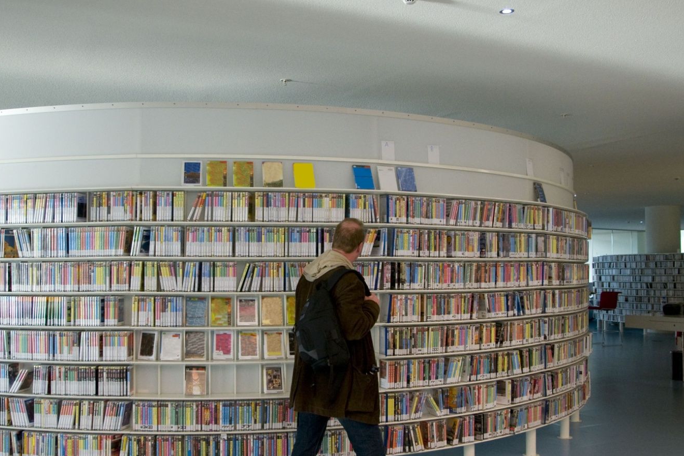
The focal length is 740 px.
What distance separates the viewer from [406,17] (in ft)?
15.3

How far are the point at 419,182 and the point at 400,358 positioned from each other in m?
1.26

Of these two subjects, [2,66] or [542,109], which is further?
[542,109]

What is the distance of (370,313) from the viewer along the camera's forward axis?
4.00m

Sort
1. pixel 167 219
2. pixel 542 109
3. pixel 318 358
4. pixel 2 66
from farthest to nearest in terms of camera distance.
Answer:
pixel 542 109 > pixel 2 66 > pixel 167 219 > pixel 318 358

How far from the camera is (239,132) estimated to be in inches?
192

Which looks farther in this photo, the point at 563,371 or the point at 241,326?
the point at 563,371

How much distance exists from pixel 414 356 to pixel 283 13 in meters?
2.46

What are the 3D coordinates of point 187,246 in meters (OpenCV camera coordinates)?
(-1.00, 0.12, 4.74)

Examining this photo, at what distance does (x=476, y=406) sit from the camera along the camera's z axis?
18.0 ft

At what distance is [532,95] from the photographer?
6650 mm

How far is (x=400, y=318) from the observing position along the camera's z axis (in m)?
5.16

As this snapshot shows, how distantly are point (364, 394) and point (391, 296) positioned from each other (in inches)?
50.8

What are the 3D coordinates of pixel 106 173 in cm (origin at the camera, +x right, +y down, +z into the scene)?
(-154, -36, 479)

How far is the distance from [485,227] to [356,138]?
1.24m

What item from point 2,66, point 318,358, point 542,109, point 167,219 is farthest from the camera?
point 542,109

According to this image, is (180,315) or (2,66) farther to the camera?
(2,66)

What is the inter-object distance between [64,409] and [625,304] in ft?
55.7

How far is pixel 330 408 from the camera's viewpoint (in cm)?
395

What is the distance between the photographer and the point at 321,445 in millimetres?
4897

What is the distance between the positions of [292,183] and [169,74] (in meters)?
1.73

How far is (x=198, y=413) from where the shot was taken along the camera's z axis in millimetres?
4717

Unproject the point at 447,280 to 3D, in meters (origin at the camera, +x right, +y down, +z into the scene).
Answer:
(0.76, 0.38, 5.40)
